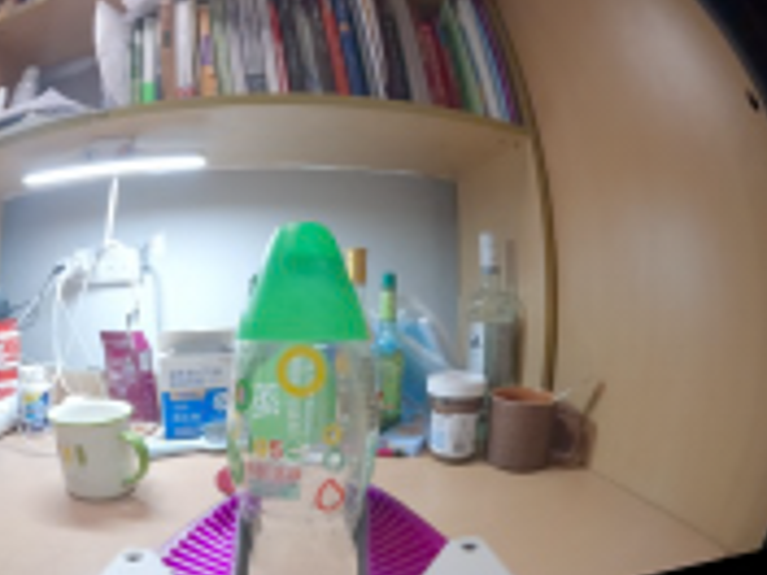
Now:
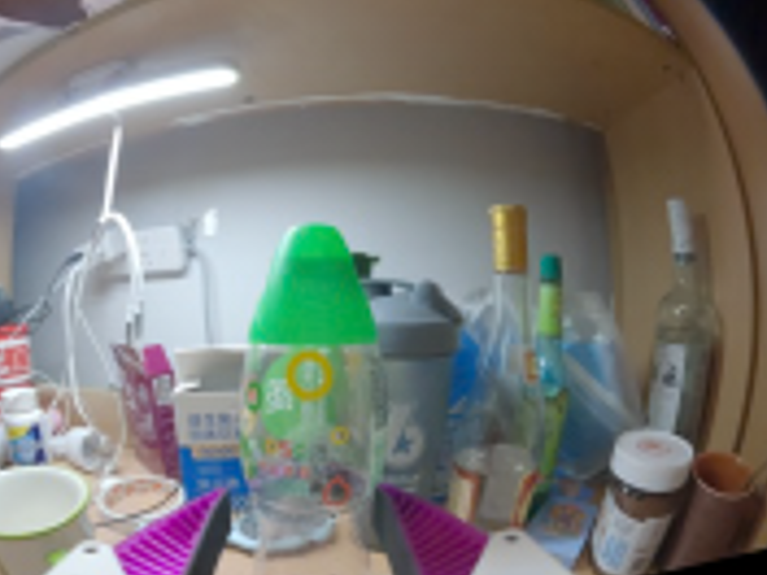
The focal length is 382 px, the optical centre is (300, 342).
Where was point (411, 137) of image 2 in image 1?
[309, 186]
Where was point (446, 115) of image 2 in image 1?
[337, 169]
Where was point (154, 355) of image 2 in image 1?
[139, 336]
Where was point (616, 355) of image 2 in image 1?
[436, 330]
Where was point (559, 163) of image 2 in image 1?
[422, 202]
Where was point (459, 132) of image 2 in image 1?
[345, 182]
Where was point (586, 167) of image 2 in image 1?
[444, 203]
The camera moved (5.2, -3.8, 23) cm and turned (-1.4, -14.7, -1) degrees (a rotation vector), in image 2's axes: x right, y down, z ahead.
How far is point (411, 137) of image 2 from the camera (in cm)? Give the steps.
Same point in image 1: (309, 186)
Lens distortion: too large to triangulate
Depth by eye: about 50.1 cm
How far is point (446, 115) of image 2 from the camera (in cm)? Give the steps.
Same point in image 1: (337, 169)
Lens distortion: too large to triangulate
Depth by eye: about 48.4 cm
